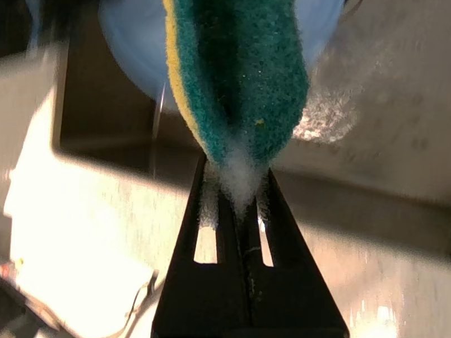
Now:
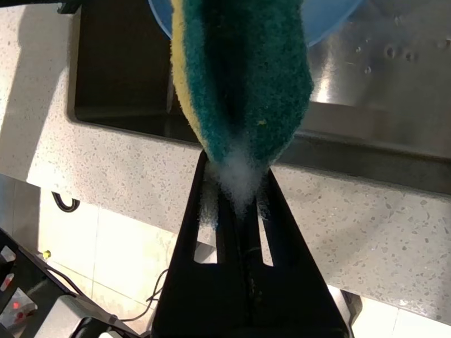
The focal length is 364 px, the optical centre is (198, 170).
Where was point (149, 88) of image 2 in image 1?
[135, 115]
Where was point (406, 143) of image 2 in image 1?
[389, 183]
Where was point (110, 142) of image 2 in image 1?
[97, 179]
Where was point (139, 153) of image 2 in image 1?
[128, 192]
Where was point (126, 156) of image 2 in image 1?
[115, 195]
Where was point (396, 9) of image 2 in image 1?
[383, 54]
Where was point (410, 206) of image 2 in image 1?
[398, 264]
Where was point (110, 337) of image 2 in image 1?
out of view
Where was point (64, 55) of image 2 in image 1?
[50, 85]
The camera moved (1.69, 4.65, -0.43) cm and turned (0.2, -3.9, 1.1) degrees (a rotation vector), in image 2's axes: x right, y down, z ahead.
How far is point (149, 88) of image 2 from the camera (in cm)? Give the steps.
Match in image 1: (135, 115)
Lens distortion: small
Corrected for the turn = (135, 115) rotated by (-0.2, 3.9, -1.1) degrees = (159, 118)
Parallax in y = 118 - 88 = 30 px
Pixels from centre = 118 - 170 = -52 px
Depth = (focal length × move down - pixels from centre × move ahead) / parallax = (364 × 4.65 - (-52) × (-0.43)) / 30 = (1692.6 - 22.36) / 30 = 1670.24 / 30 = 55.7 cm
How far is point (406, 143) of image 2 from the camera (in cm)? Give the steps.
Match in image 1: (389, 183)
Lens distortion: small
Corrected for the turn = (389, 183) rotated by (-0.2, 3.9, -1.1) degrees = (422, 181)
Parallax in y = 181 - 143 = 38 px
Pixels from centre = 181 - 170 = 11 px
Depth = (focal length × move down - pixels from centre × move ahead) / parallax = (364 × 4.65 - 11 × (-0.43)) / 38 = (1692.6 - (-4.73)) / 38 = 1697.33 / 38 = 44.7 cm
